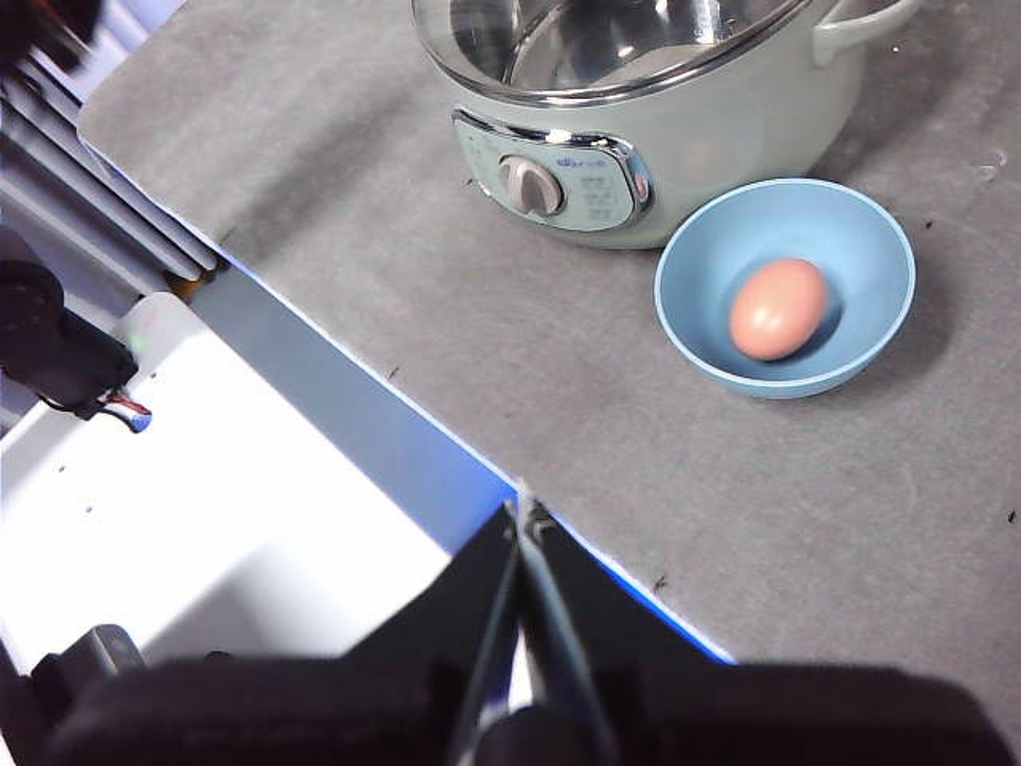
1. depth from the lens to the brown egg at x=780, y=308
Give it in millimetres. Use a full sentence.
Measured from the camera, the brown egg at x=780, y=308 is 364 millimetres away.
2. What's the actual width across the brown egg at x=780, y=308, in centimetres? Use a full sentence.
The brown egg at x=780, y=308 measures 4.2 centimetres across.
